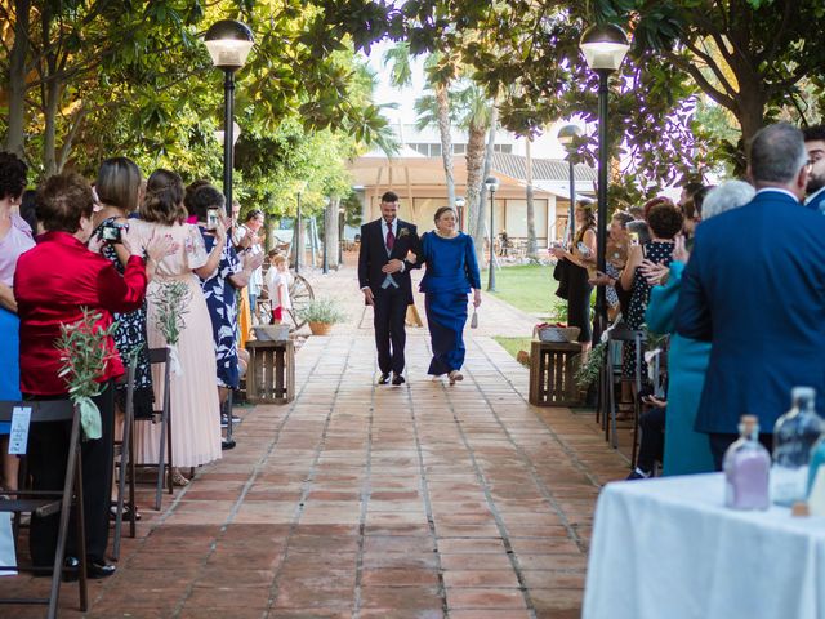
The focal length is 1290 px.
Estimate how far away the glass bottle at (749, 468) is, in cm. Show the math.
Opposite edges: (746, 415), (746, 510)
True size ≈ 24.9 cm
Size in the image = 510 - 415 = 95 px
Depth = focal length · true size / size in the image = 1290 · 24.9 / 95 = 338.1 cm
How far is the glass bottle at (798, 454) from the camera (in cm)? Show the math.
Opposite edges: (811, 388), (777, 505)
True size ≈ 32.6 cm
Size in the image = √((811 - 777)² + (505 - 388)²) = 122 px
Depth = focal length · true size / size in the image = 1290 · 32.6 / 122 = 344.7 cm
